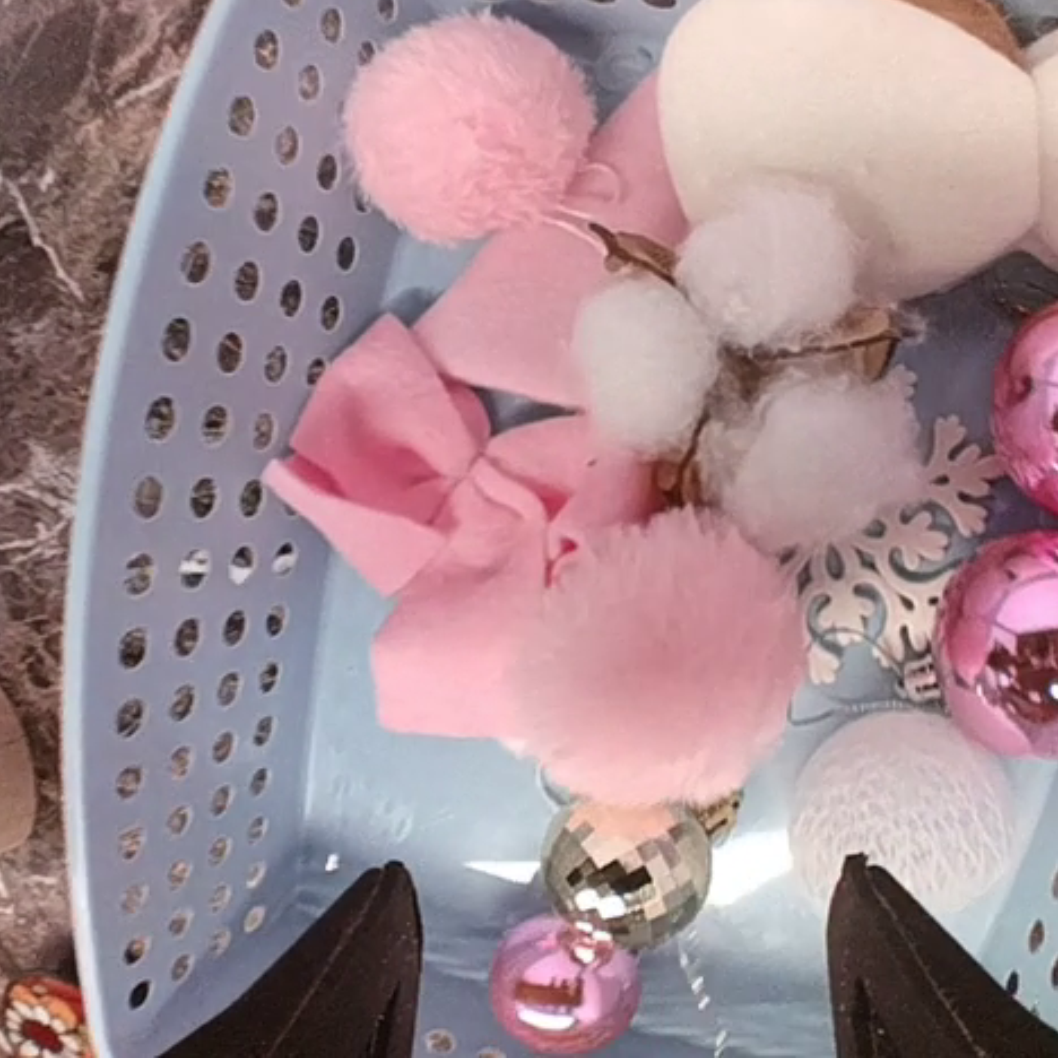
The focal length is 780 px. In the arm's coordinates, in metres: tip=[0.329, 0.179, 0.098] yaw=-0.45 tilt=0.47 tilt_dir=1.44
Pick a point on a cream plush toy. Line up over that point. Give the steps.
Cream plush toy: pixel (961, 154)
Going straight down, the gripper lands at: (664, 790)
Error right in the image ≈ 0.058 m
Error up in the image ≈ 0.119 m
Image right, in the arm's axes = (cos(yaw), sin(yaw)) = (cos(-0.45), sin(-0.45)) = (0.900, -0.435)
Image up, in the arm's axes = (-sin(yaw), cos(yaw)) = (0.435, 0.900)
Move = error right * image right + error up * image up = 0.058 * (0.900, -0.435) + 0.119 * (0.435, 0.900) = (0.104, 0.082) m
Goal = tip + move = (0.329, 0.179) + (0.104, 0.082) = (0.433, 0.261) m
Length of the move = sqrt(0.104^2 + 0.082^2) = 0.132 m
Lined up to begin with (within 0.02 m)? 0.132 >= 0.02, so no
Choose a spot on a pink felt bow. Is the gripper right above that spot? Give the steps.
Pink felt bow: pixel (457, 516)
Going straight down, the gripper lands at: (664, 790)
Error right in the image ≈ -0.048 m
Error up in the image ≈ 0.052 m
Image right, in the arm's axes = (cos(yaw), sin(yaw)) = (cos(-0.45), sin(-0.45)) = (0.900, -0.435)
Image up, in the arm's axes = (-sin(yaw), cos(yaw)) = (0.435, 0.900)
Move = error right * image right + error up * image up = -0.048 * (0.900, -0.435) + 0.052 * (0.435, 0.900) = (-0.021, 0.068) m
Goal = tip + move = (0.329, 0.179) + (-0.021, 0.068) = (0.308, 0.247) m
Length of the move = sqrt((-0.021)^2 + 0.068^2) = 0.071 m
Lined up (within 0.02 m)? 0.071 >= 0.02, so no
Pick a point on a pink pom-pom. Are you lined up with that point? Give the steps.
Pink pom-pom: pixel (469, 118)
Going straight down, the gripper lands at: (664, 790)
Error right in the image ≈ -0.038 m
Error up in the image ≈ 0.132 m
Image right, in the arm's axes = (cos(yaw), sin(yaw)) = (cos(-0.45), sin(-0.45)) = (0.900, -0.435)
Image up, in the arm's axes = (-sin(yaw), cos(yaw)) = (0.435, 0.900)
Move = error right * image right + error up * image up = -0.038 * (0.900, -0.435) + 0.132 * (0.435, 0.900) = (0.023, 0.135) m
Goal = tip + move = (0.329, 0.179) + (0.023, 0.135) = (0.352, 0.314) m
Length of the move = sqrt(0.023^2 + 0.135^2) = 0.137 m
Lined up (within 0.02 m)? 0.137 >= 0.02, so no
